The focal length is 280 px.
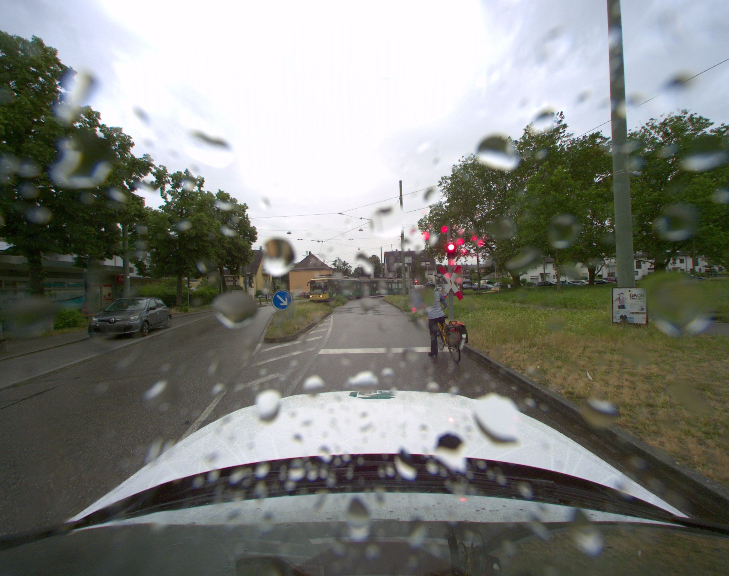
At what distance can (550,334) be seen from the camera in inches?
245

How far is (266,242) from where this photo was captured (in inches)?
343

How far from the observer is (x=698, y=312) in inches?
363

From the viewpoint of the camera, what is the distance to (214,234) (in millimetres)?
22354

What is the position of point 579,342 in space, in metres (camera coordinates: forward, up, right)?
(5.78, -1.14, 4.56)

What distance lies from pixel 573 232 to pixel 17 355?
30091mm

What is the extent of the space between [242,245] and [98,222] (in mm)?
13417

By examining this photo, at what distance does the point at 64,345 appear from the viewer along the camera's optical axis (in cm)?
950

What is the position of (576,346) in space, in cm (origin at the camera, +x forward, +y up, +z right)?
(555, -118, 431)

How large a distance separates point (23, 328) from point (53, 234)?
4.28 metres

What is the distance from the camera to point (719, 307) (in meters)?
10.0

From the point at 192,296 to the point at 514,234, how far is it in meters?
35.2

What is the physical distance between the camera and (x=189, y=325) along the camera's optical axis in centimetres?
1421

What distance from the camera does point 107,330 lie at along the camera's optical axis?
10.3m

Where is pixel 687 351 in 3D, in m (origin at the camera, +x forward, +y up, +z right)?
(4.94, -1.14, 5.89)

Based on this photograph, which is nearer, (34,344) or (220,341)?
(220,341)

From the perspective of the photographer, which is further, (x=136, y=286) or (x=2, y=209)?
(x=136, y=286)

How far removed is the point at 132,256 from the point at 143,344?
50.7 ft

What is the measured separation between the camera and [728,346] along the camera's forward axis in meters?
5.05

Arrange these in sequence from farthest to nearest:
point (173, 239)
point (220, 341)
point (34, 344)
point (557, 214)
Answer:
point (173, 239) → point (557, 214) → point (34, 344) → point (220, 341)

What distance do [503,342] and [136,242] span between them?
2640cm

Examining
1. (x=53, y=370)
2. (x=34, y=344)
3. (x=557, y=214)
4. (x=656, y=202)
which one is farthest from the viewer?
(x=656, y=202)

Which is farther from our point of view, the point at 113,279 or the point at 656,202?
the point at 656,202
